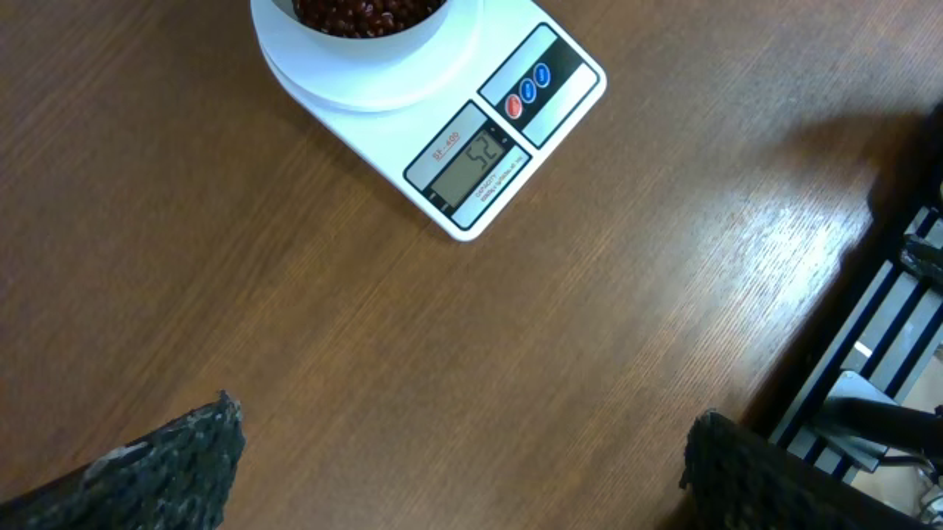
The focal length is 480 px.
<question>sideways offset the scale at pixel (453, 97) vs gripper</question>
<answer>Left: 12 millimetres</answer>
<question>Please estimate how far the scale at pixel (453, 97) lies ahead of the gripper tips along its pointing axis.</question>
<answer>Around 253 millimetres</answer>
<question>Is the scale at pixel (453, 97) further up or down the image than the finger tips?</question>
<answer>Up</answer>
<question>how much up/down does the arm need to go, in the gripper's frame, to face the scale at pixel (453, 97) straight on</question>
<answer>Up: 34 millimetres</answer>
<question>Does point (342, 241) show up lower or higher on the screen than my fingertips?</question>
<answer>Higher</answer>
